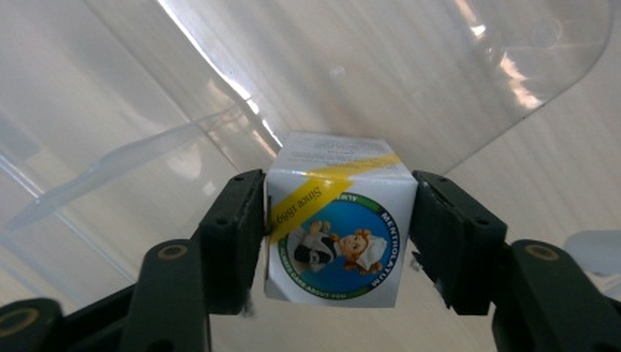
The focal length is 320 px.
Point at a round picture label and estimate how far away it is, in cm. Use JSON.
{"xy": [339, 251], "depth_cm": 8.4}
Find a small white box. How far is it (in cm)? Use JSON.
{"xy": [341, 184], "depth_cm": 8.0}
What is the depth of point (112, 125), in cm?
15.7
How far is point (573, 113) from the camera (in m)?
0.150
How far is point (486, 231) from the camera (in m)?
0.067
